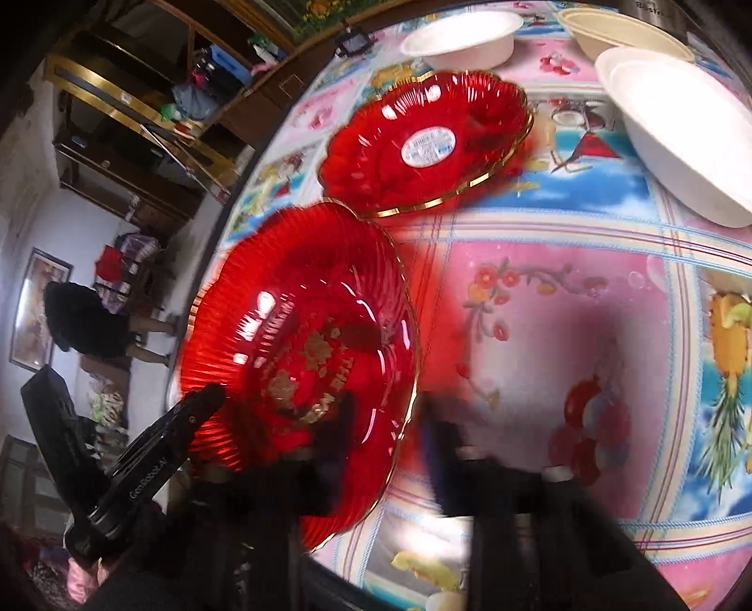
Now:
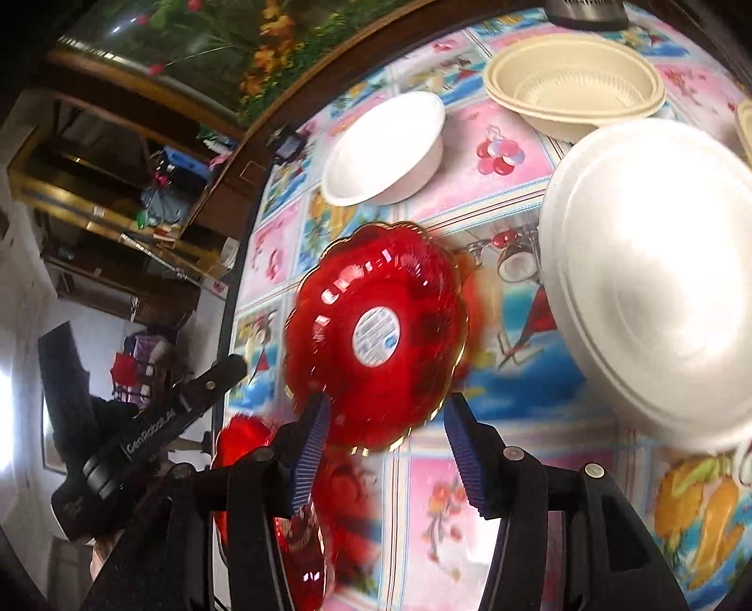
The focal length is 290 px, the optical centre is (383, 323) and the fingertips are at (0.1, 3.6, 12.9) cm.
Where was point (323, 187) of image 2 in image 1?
[399, 51]
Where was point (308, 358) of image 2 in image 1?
[352, 160]
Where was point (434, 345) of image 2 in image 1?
[489, 151]
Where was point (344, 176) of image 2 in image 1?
[424, 38]
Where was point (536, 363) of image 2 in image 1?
[585, 173]
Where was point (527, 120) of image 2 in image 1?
[587, 52]
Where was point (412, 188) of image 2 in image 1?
[483, 64]
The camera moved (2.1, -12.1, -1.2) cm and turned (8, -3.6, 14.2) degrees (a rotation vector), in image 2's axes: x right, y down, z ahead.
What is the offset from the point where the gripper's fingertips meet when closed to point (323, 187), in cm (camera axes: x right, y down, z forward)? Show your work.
Same point in image 1: (399, 51)
Lens distortion: too large to triangulate
Depth: about 24.1 cm
Right of the camera: about -5.5 cm
Down from the camera: about -12.5 cm
From the fingertips = (right, down, depth) - fingertips = (-5.5, -12.5, 24.1) - (0.1, 3.6, 12.9) = (-5.6, -16.1, 11.2) cm
Between the fingers? no
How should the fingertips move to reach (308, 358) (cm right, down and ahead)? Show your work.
Same point in image 1: (352, 160)
Lens distortion: too large to triangulate
Depth: about 23.1 cm
Right of the camera: about -6.2 cm
Down from the camera: about 2.9 cm
From the fingertips = (right, down, depth) - fingertips = (-6.2, 2.9, 23.1) - (0.1, 3.6, 12.9) = (-6.3, -0.7, 10.2) cm
Between the fingers? no
